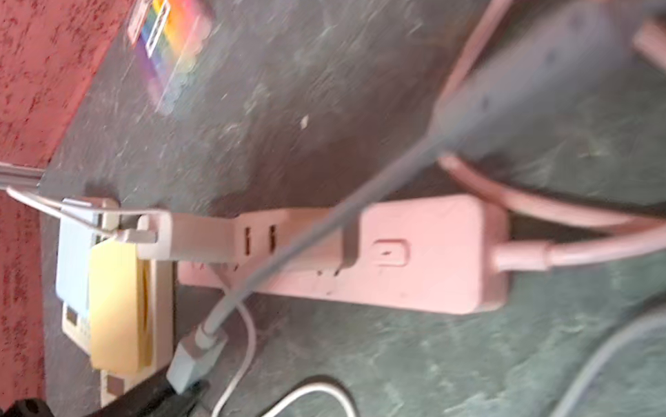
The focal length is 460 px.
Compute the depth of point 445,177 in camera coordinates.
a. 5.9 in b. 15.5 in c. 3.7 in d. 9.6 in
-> d
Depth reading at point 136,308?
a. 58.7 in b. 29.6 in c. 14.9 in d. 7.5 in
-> c
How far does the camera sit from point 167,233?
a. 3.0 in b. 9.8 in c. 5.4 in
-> b
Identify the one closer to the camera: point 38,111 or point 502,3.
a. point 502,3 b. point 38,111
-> a
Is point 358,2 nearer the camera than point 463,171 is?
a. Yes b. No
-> b
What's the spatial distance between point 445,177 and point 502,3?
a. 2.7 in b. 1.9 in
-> a
